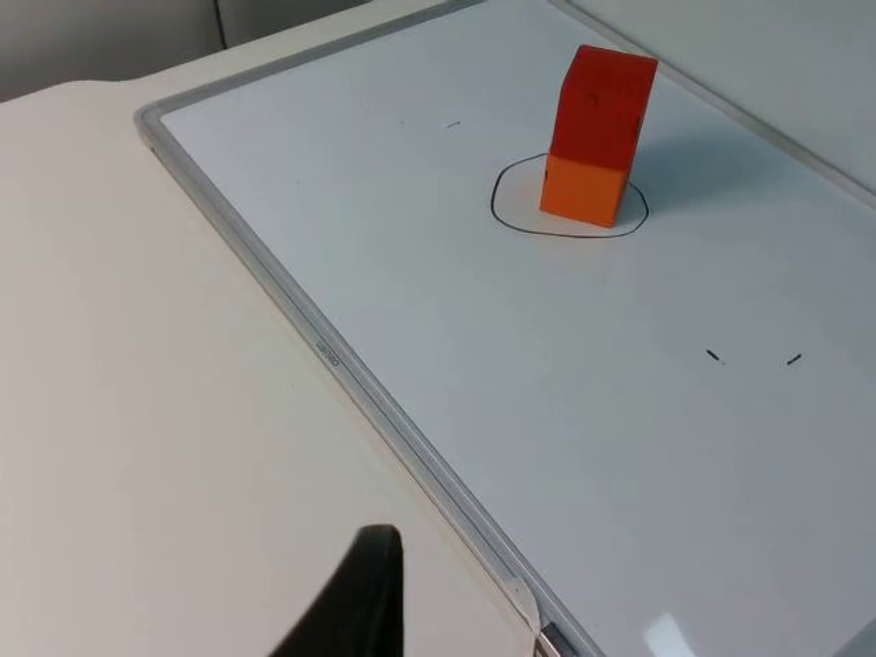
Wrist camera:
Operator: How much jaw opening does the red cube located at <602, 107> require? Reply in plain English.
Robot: Around 51 millimeters, I'd say.
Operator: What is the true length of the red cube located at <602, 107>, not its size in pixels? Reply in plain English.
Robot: It measures roughly 108 millimeters.
